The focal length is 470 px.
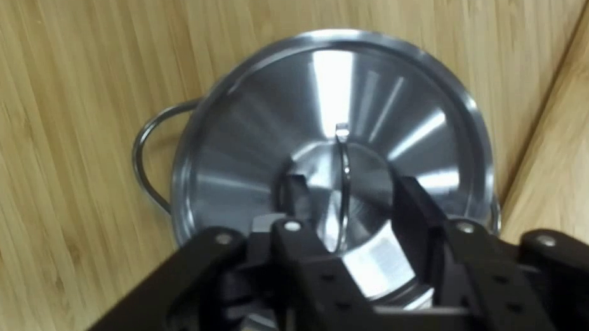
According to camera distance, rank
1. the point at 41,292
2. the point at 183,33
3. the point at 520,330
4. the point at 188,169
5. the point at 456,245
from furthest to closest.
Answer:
the point at 41,292 → the point at 183,33 → the point at 188,169 → the point at 456,245 → the point at 520,330

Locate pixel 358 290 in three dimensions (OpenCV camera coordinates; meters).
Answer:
(0.013, 0.025, 0.095)

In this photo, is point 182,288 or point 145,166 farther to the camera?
point 145,166

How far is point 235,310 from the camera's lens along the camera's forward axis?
0.119 meters

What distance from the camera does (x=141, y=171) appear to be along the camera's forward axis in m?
0.219

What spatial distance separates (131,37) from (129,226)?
93 mm

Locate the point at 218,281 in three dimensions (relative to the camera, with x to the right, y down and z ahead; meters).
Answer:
(-0.018, 0.027, 0.110)

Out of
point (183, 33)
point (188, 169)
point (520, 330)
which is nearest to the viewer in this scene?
point (520, 330)

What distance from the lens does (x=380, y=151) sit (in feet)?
0.596

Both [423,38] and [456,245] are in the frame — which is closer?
[456,245]

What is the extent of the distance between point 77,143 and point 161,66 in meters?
0.056

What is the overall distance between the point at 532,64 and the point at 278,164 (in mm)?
148

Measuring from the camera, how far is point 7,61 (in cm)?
20.6

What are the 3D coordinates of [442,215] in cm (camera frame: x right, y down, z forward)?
(4.4, 1.5, 14.1)

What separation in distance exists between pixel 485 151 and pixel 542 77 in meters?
0.091

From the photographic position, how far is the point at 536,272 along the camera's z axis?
12.1cm

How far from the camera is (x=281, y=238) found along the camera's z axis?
0.394 ft

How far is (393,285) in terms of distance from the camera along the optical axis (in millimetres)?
187

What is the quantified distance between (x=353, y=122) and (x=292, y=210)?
0.171 ft

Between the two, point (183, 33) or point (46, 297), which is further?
point (46, 297)

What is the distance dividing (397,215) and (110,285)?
0.153 m

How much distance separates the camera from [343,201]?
0.597 ft

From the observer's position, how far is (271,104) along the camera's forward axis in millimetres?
174
